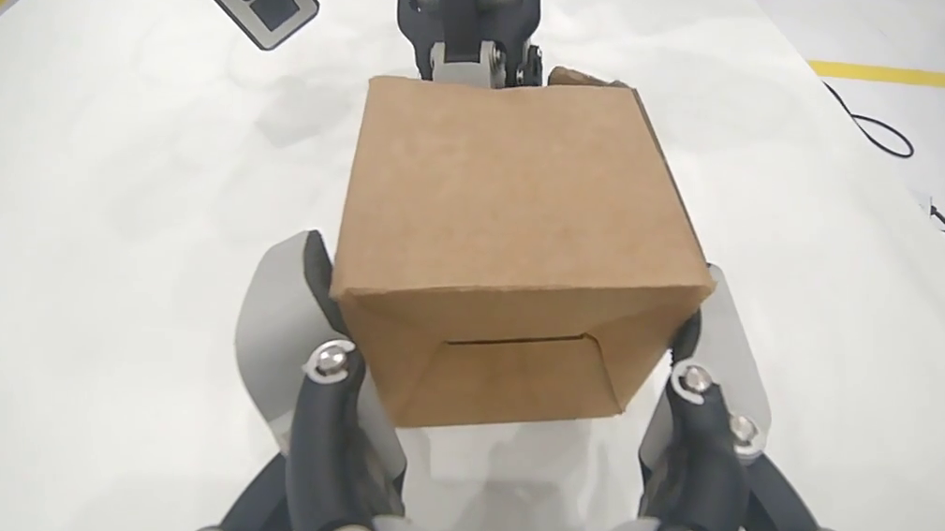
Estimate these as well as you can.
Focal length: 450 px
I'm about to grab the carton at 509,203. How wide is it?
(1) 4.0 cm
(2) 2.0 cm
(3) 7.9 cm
(3)

